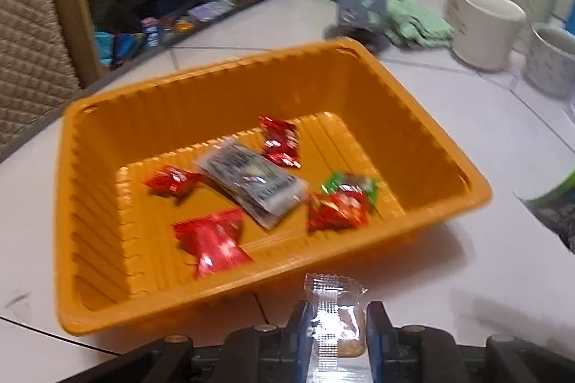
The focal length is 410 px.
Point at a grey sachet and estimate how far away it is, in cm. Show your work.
Location: (252, 179)
Edge pixels: (233, 198), (268, 161)
Size in the image = √((268 − 233)² + (198 − 161)²) = 51 px
Physical size ≈ 4.0 cm
Distance = focal length × physical size / size in the image = 410 × 4.0 / 51 = 32.2 cm
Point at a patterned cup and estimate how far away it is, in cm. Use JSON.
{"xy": [557, 58], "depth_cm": 42.3}
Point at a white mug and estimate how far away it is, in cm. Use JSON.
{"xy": [488, 28], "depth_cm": 43.3}
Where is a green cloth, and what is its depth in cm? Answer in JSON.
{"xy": [417, 23], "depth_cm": 47.9}
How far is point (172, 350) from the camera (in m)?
0.088
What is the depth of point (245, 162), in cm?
31.0
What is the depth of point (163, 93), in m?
0.312
